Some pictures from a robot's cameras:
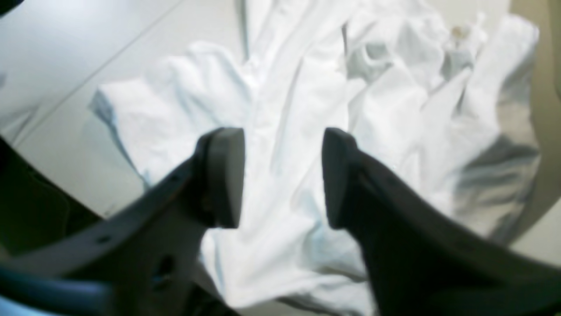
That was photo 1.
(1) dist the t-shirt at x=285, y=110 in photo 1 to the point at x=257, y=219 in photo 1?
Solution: 13.0 cm
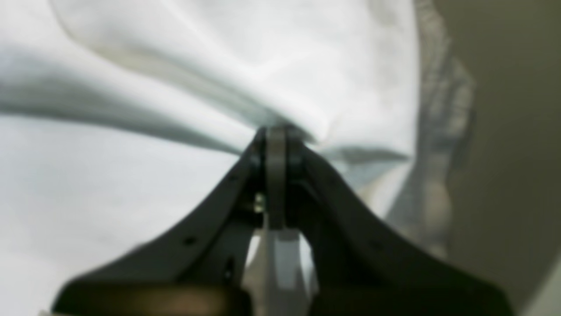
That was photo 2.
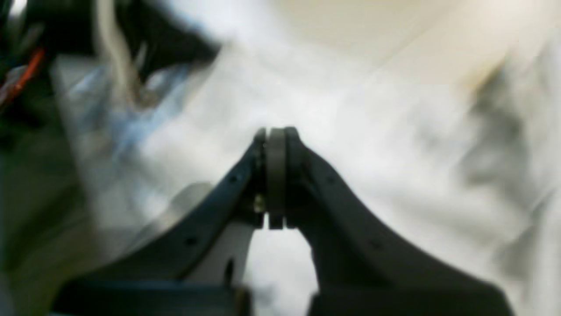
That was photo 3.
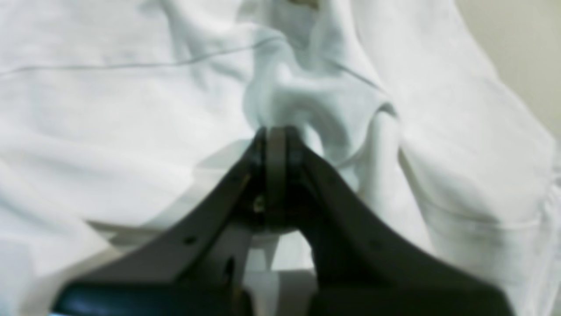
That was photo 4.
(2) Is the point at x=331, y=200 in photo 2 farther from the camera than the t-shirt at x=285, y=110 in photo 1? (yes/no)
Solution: no
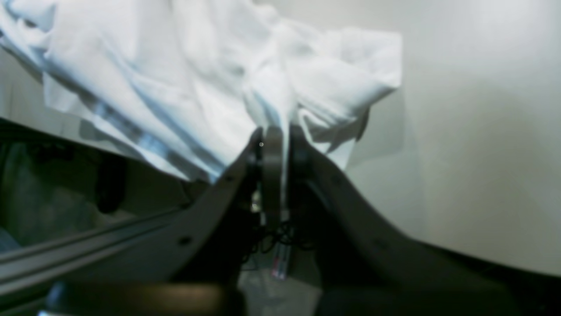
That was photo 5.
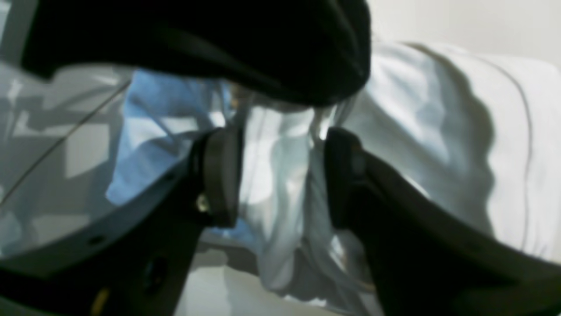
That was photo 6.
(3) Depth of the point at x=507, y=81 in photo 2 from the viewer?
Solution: 12.7 cm
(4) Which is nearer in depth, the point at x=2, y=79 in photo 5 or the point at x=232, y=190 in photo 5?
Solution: the point at x=232, y=190 in photo 5
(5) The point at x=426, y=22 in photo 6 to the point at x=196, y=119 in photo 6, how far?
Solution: 18.4 cm
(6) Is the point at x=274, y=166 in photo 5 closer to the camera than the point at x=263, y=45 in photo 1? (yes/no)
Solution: yes
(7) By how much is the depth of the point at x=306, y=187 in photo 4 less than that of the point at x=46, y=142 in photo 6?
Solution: 7.7 cm
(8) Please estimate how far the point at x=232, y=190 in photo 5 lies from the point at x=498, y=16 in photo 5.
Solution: 17.4 cm
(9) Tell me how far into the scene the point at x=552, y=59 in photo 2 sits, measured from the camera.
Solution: 12.6 cm
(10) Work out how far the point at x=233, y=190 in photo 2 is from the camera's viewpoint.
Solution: 7.8 cm
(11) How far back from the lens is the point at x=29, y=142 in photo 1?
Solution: 24.7 cm
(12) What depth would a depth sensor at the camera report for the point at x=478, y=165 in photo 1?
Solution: 30.1 cm
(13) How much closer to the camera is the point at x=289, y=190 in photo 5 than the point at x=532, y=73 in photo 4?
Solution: 9.1 cm
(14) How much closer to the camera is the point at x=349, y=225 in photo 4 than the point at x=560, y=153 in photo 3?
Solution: 13.2 cm
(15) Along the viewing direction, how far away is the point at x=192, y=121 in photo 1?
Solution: 27.2 cm
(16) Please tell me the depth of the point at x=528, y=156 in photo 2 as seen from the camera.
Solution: 12.8 cm
